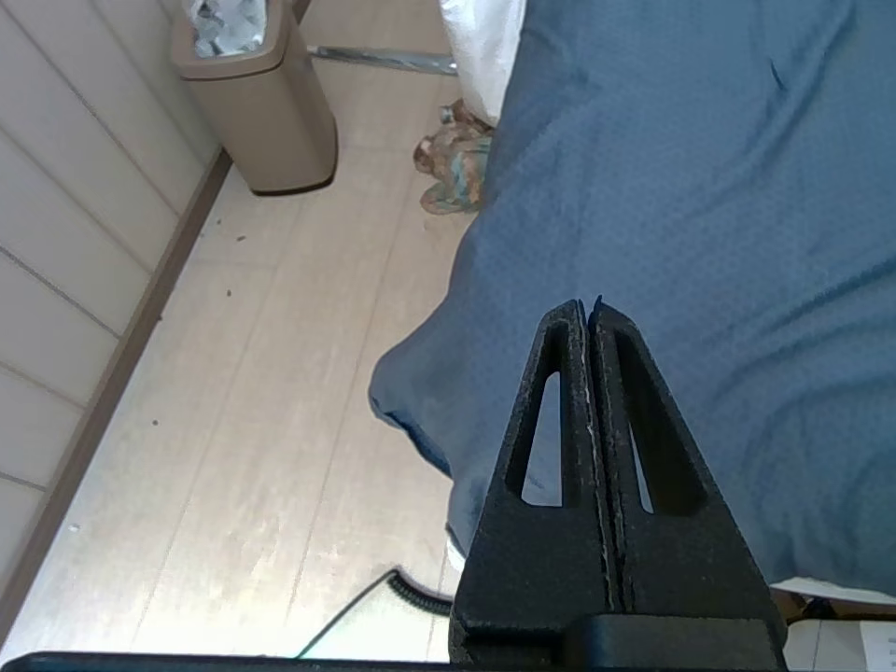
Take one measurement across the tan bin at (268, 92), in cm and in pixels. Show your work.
Actual span ≈ 21.8 cm
Edges: (207, 116), (314, 75)
Span in pixels = √((314 - 207)² + (116 - 75)²) = 115 px
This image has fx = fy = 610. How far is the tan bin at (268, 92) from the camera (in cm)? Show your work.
Distance = focal length × actual span / span in pixels = 610 × 21.8 / 115 = 115.6 cm
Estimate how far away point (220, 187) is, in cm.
138.4
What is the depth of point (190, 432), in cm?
113.8
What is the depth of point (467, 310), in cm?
40.8
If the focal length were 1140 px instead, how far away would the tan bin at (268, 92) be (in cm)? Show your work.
Distance = focal length × actual span / span in pixels = 1140 × 21.8 / 115 = 216.1 cm
